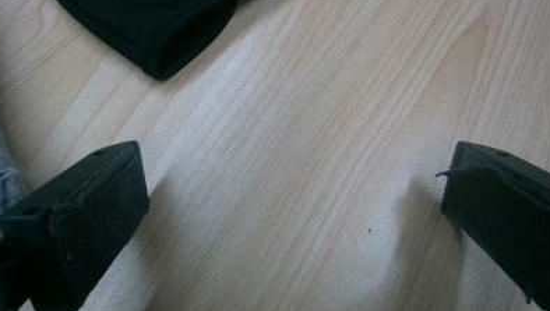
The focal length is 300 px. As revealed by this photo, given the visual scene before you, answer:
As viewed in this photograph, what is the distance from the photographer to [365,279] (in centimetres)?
8.8

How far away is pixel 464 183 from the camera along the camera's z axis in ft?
0.258

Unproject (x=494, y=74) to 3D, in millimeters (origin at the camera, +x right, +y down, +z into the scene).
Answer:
(85, -31, 117)

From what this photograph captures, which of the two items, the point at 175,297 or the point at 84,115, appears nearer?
the point at 175,297

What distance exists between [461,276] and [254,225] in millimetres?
63

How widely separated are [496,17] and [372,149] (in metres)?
0.087

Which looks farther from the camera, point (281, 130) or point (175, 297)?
point (281, 130)

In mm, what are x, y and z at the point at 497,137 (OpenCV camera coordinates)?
(79, -6, 107)

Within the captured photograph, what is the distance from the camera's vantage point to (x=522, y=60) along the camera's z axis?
120 millimetres

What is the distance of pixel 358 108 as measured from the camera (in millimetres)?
110

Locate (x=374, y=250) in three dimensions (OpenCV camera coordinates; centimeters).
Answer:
(3.0, 2.9, 9.1)

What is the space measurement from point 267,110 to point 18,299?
0.269 ft

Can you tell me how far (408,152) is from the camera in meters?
0.104

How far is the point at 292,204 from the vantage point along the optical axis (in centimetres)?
9.6

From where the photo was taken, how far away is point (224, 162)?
0.333ft

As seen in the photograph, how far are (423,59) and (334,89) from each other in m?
0.039

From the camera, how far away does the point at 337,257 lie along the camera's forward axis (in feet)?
0.296

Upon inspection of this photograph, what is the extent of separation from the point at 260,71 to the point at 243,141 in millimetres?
30

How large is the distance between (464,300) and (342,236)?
3.8cm

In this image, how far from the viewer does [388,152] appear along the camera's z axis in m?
0.104

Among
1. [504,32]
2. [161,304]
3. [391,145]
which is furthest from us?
[504,32]

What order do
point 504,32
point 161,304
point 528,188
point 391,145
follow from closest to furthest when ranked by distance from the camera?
point 528,188
point 161,304
point 391,145
point 504,32

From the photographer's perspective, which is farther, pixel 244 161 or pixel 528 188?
pixel 244 161
